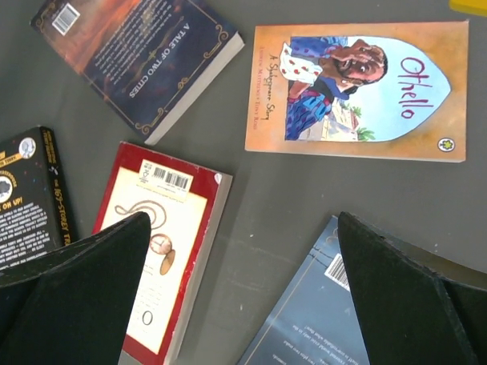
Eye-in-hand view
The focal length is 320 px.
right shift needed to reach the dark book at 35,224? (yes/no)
No
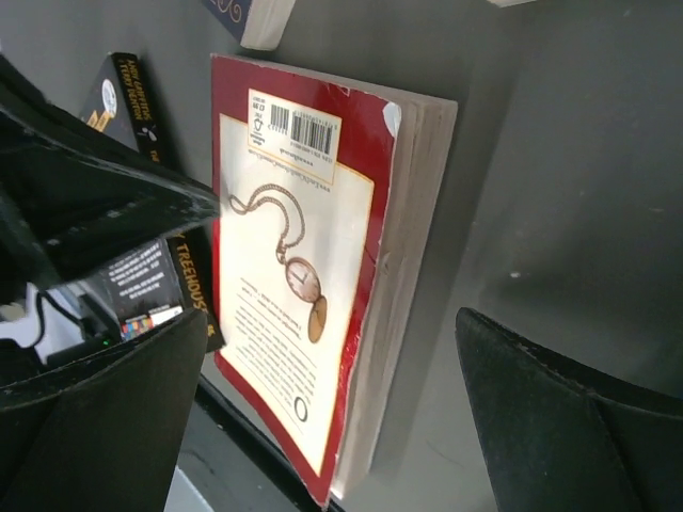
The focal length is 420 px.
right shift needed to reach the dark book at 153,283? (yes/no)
No
